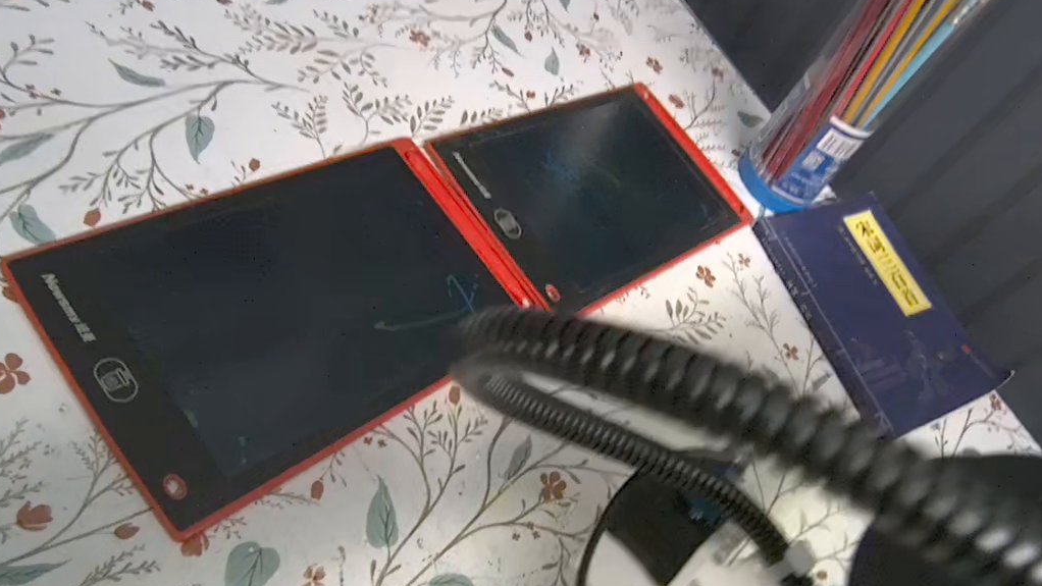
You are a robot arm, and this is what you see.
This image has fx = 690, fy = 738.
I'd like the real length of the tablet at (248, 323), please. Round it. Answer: 22 centimeters
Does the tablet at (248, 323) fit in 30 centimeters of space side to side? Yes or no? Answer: yes
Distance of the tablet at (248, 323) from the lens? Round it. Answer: 32 centimeters
